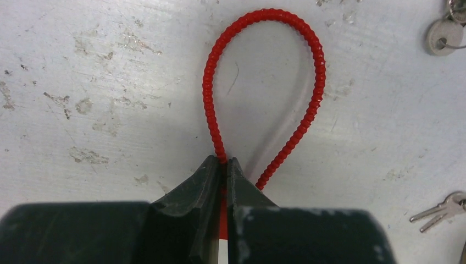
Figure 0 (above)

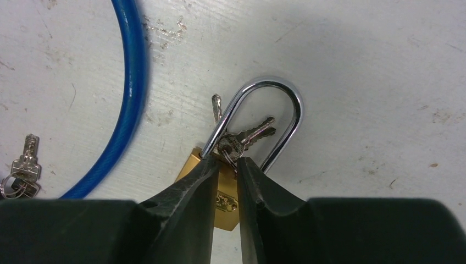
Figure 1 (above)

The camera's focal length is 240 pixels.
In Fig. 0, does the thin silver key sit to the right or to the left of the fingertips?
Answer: Right
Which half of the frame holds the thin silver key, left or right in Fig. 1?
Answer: Left
